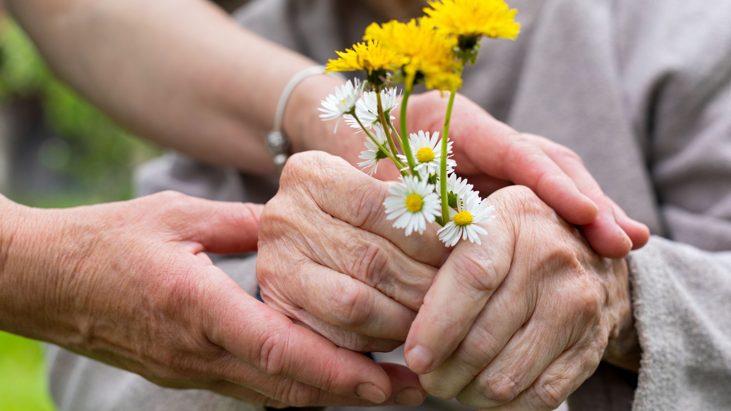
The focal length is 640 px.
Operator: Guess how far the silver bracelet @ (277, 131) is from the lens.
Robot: 32.1 centimetres or so.
